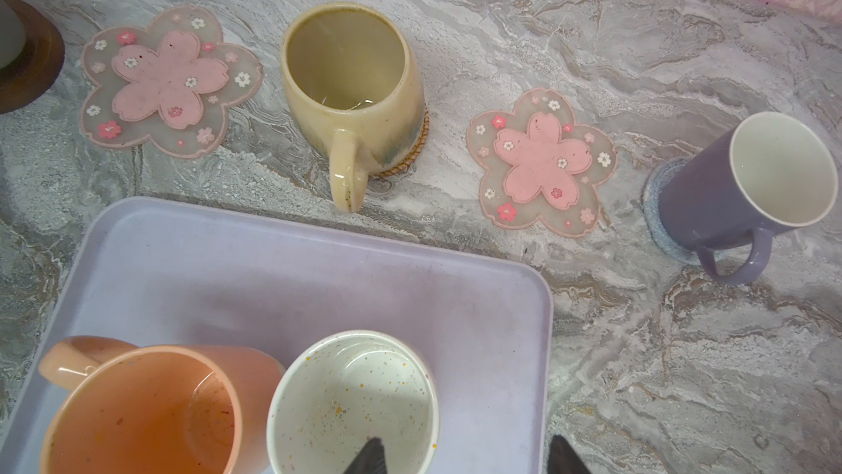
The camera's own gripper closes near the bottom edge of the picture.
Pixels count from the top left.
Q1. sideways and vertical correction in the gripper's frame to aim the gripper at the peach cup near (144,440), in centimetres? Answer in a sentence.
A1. To center the peach cup near (144,440) on the tool axis, the gripper moves 20.1 centimeters to the left and 9.1 centimeters down.

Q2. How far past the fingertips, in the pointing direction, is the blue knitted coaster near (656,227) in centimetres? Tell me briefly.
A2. 24.4 centimeters in the pointing direction.

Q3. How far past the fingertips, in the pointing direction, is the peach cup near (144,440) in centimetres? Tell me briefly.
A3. 7.4 centimeters in the pointing direction.

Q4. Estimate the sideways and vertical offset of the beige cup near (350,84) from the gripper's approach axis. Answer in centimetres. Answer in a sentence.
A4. To line the gripper up with the beige cup near (350,84) in its own frame, it should move 9.5 centimeters to the left and 9.8 centimeters up.

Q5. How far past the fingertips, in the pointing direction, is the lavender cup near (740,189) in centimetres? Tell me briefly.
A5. 17.3 centimeters in the pointing direction.

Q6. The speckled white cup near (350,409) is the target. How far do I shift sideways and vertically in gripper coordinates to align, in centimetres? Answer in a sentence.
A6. Shift 8.9 centimeters to the left and 11.4 centimeters down.

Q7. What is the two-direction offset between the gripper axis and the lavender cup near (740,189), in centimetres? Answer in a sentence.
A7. Aligning the claw with the lavender cup near (740,189) in the gripper's frame takes 19.8 centimeters to the right and 3.4 centimeters up.

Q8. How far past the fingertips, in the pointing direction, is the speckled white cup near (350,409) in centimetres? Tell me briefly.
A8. 11.8 centimeters in the pointing direction.

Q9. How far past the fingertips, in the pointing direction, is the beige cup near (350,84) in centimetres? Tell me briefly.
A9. 24.1 centimeters in the pointing direction.

